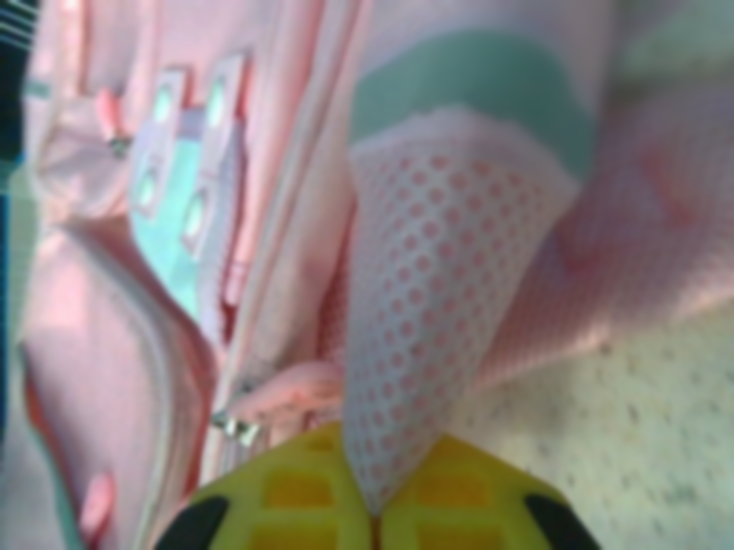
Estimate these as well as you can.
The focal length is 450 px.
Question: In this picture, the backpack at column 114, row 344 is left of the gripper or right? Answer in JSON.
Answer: {"result": "left"}

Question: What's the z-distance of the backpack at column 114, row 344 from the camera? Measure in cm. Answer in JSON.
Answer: {"result_cm": 18.9}

